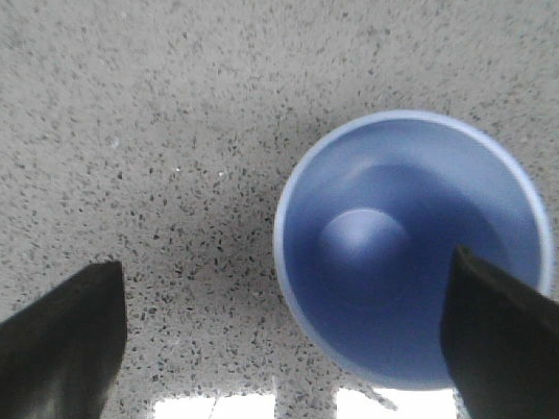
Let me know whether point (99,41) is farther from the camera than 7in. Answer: Yes
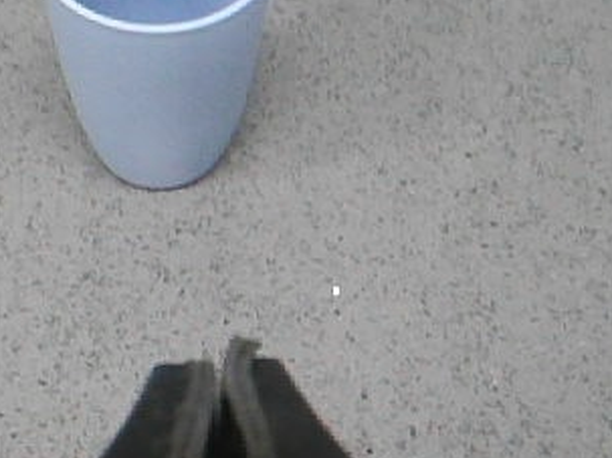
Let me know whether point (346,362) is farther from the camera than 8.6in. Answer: Yes
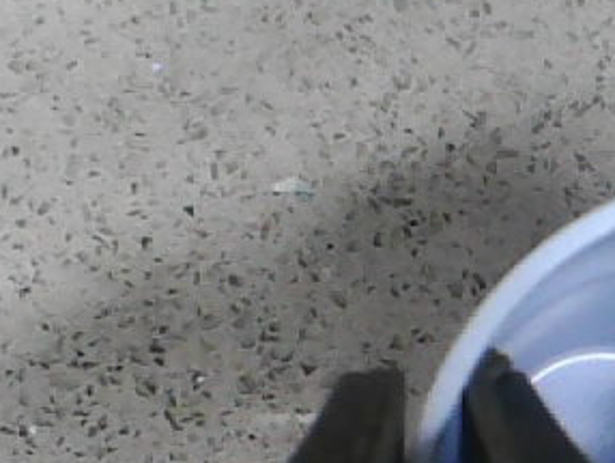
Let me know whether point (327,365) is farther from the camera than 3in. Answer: Yes
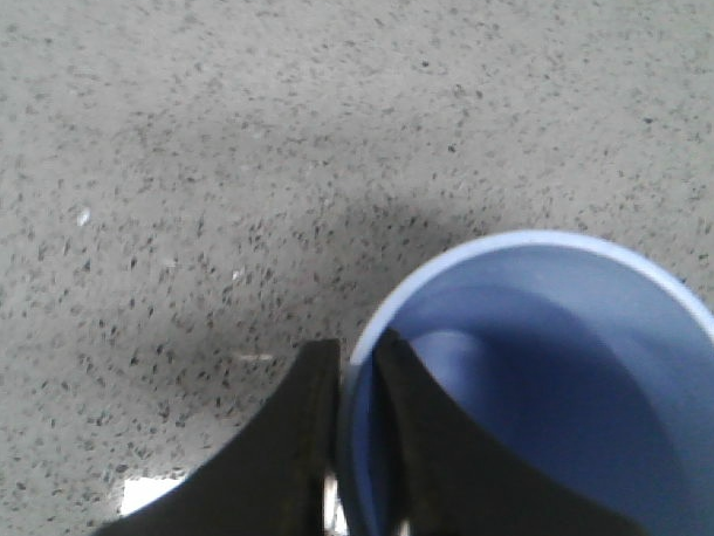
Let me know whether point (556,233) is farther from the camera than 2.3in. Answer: Yes
